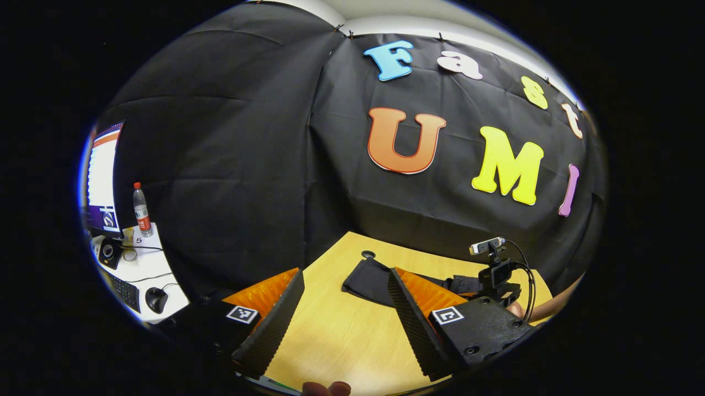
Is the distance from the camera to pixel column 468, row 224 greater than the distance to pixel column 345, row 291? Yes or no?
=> yes
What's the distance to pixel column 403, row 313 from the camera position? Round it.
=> Somewhere near 9cm.
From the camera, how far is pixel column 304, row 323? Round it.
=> The camera is 29cm from pixel column 304, row 323.
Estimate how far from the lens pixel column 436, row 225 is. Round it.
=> Around 64cm.
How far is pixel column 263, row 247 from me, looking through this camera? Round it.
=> Its depth is about 72cm.
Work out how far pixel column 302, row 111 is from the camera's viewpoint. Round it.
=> Close to 67cm.
